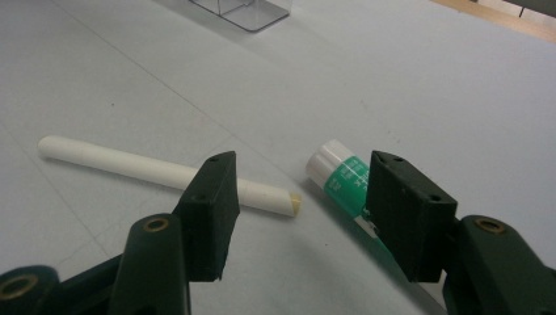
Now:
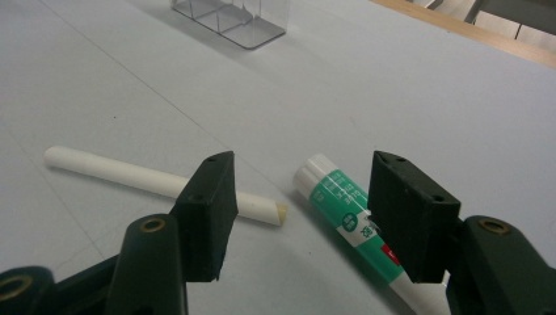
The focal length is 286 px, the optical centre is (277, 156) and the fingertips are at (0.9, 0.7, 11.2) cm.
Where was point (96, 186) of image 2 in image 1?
[95, 177]
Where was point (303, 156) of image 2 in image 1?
[315, 143]
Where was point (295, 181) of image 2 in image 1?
[308, 169]
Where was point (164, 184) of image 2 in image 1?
[168, 174]
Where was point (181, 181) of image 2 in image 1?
[186, 171]
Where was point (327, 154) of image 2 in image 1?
[341, 140]
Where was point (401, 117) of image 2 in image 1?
[415, 100]
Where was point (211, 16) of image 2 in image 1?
out of view
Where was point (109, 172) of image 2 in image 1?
[109, 163]
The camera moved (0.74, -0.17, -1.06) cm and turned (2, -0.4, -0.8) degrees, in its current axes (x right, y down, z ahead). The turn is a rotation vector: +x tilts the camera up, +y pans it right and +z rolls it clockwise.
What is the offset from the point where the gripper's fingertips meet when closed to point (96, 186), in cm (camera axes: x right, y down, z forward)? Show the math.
In image 1: (95, 177)
Lens distortion: small
With the camera's turn undone = (95, 177) rotated by (-2, 0.4, 0.8) degrees = (97, 184)
Parallax in y = 184 - 186 = -2 px, too small to triangulate
Estimated depth: about 16.8 cm
Right of the camera = (x - centre x) * depth / focal length = (96 - 277) * 16.8 / 286 = -10.6 cm
Down from the camera = (y - centre y) * depth / focal length = (186 - 156) * 16.8 / 286 = 1.8 cm
From the fingertips = (right, down, depth) - fingertips = (-10.6, 1.8, 16.8) - (0.9, 0.7, 11.2) = (-11.5, 1.1, 5.6) cm
Between the fingers? no
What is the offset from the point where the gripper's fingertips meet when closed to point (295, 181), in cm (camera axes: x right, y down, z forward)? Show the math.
In image 1: (308, 169)
Lens distortion: small
With the camera's turn undone = (308, 169) rotated by (-2, 0.4, 0.8) degrees = (310, 179)
Parallax in x = 310 - 295 = 15 px
Pixels from centre = 310 - 277 = 33 px
Depth = (focal length * move right - pixels from centre * move ahead) / parallax = (286 * 0.74 - 33 * (-1.06)) / 15 = (211.64 - (-34.98)) / 15 = 246.62 / 15 = 16.4 cm
Right of the camera = (x - centre x) * depth / focal length = (295 - 277) * 16.4 / 286 = 1.0 cm
Down from the camera = (y - centre y) * depth / focal length = (181 - 156) * 16.4 / 286 = 1.4 cm
From the fingertips = (right, down, depth) - fingertips = (1.0, 1.4, 16.4) - (0.9, 0.7, 11.2) = (0.1, 0.7, 5.2) cm
Between the fingers? no
